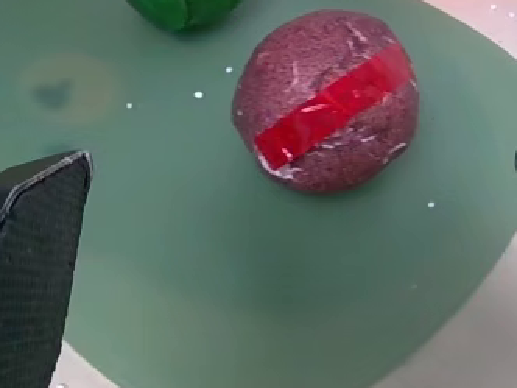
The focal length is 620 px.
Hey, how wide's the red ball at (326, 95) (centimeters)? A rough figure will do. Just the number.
6
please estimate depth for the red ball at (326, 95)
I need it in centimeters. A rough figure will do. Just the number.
18
